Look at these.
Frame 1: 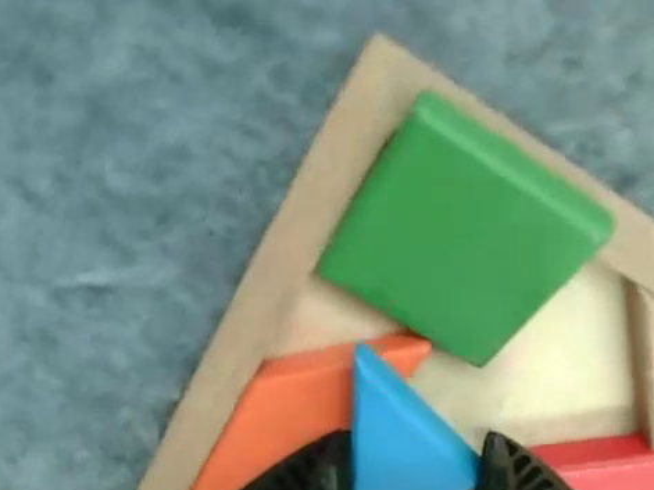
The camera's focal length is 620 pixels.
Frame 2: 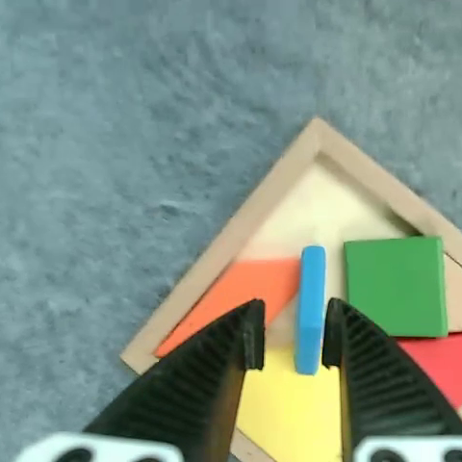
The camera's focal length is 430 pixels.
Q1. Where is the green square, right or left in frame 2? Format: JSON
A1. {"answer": "right"}

